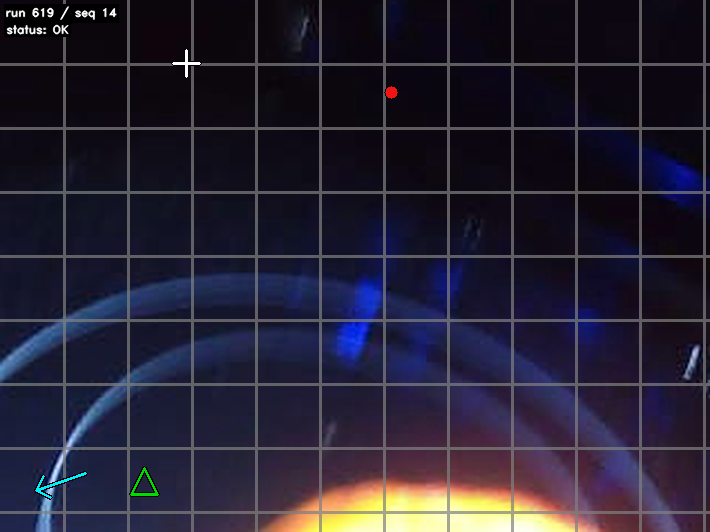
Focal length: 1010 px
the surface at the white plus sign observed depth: 12.6 inches.
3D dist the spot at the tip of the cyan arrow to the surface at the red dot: 7.5 inches.
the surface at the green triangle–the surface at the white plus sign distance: 6.5 inches.
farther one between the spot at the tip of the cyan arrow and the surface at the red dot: The surface at the red dot.
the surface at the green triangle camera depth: 7.4 inches.
